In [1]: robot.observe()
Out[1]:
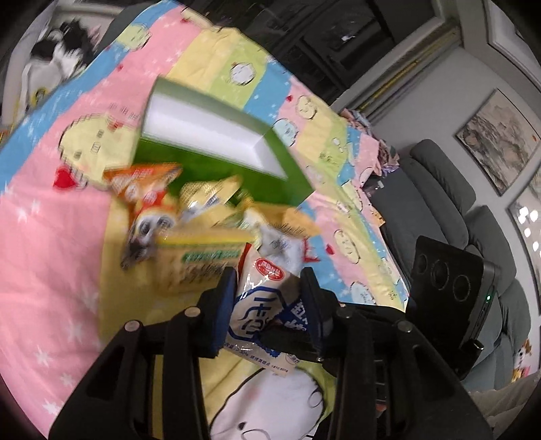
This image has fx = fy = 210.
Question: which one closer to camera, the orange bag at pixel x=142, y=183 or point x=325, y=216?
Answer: Closer: the orange bag at pixel x=142, y=183

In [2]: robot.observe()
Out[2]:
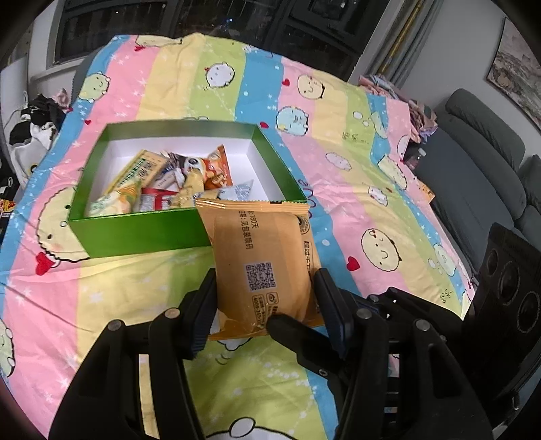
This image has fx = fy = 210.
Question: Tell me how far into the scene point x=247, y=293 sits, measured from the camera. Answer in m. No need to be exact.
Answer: It's roughly 0.10 m from the lens.

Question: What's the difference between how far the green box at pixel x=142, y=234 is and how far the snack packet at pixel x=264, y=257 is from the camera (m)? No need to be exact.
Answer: 0.07 m behind.

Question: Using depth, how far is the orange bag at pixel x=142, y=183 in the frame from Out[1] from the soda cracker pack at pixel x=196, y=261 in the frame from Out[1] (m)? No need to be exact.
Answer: They're about 0.08 m apart.

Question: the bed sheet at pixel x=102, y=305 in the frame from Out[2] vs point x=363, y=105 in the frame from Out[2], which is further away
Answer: Point x=363, y=105 in the frame from Out[2] is farther.

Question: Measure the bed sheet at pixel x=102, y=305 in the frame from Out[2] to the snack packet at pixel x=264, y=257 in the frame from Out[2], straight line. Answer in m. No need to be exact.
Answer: About 0.19 m apart.

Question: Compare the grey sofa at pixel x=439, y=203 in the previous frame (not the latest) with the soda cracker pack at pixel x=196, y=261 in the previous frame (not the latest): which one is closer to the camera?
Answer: The soda cracker pack is nearer the lens.

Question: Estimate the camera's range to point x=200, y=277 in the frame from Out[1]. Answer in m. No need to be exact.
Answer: Its depth is about 0.17 m.

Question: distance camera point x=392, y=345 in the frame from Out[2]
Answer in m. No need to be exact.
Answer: Roughly 0.06 m from the viewpoint.

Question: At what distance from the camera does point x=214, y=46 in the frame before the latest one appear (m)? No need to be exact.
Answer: It's about 0.39 m away.

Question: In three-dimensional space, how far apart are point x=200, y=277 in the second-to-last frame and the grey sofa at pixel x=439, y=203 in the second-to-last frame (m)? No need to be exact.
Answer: About 1.31 m.

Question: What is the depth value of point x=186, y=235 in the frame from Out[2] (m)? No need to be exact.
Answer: About 0.21 m from the camera.

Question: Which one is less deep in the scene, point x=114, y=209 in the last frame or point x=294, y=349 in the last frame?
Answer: That's point x=294, y=349 in the last frame.

